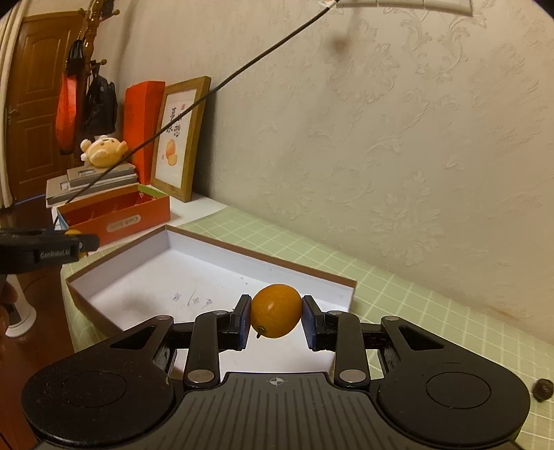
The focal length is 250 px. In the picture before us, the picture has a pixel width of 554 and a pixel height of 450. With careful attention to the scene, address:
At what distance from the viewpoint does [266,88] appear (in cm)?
50.5

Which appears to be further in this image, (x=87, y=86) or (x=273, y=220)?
(x=87, y=86)

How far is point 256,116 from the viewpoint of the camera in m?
0.55

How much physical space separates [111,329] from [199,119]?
0.56 meters

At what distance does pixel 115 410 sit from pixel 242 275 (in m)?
0.35

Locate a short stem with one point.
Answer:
(260,330)

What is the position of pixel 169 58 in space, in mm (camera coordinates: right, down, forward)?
(-386, -643, 697)

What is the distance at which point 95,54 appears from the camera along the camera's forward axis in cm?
130.7

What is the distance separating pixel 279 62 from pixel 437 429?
1.967 ft

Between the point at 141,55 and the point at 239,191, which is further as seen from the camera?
the point at 141,55

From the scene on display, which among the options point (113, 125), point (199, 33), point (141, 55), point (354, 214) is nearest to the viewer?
point (354, 214)

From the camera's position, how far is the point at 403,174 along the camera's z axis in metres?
0.39

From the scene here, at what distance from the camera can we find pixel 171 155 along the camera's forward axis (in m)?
0.69

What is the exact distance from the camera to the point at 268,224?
55.3cm

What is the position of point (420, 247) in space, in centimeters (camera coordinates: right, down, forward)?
(24.9, 1.4, 40.6)

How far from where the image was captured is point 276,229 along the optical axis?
1.740 ft

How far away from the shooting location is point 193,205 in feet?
2.13

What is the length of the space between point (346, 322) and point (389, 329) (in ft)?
0.05
